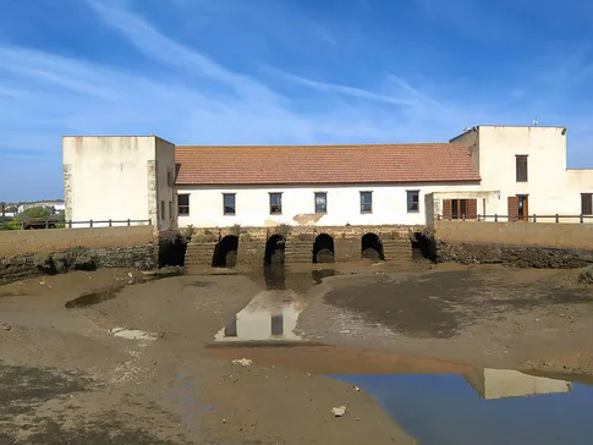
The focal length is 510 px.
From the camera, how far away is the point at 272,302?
59.2 feet

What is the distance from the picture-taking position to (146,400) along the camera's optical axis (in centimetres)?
815

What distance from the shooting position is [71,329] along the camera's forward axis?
1346cm

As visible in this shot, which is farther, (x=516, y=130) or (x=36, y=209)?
(x=36, y=209)

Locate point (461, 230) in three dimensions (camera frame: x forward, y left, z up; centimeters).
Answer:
(2553, -831, -40)

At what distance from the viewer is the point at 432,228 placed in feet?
90.4

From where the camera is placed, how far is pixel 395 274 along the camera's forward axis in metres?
22.8

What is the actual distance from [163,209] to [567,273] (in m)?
19.7

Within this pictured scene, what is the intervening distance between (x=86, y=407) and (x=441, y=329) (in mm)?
8600

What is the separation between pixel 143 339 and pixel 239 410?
18.6 feet

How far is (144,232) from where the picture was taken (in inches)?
1019

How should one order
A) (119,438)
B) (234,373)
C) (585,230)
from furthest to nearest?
(585,230), (234,373), (119,438)

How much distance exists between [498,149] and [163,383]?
25.4m

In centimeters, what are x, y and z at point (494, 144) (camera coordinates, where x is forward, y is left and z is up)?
(2912, -1145, 449)

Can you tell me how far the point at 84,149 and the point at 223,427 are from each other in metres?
22.5

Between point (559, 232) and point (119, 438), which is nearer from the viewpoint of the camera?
point (119, 438)

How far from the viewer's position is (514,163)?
29.2 metres

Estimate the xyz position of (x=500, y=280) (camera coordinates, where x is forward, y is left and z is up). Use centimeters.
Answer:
(1929, -776, -220)

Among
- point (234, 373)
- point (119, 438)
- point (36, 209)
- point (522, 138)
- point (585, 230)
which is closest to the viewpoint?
point (119, 438)

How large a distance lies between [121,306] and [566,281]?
1472 centimetres

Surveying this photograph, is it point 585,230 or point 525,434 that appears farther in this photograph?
point 585,230

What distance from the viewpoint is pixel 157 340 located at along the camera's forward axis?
12.6m

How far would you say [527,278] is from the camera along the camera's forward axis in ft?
63.3
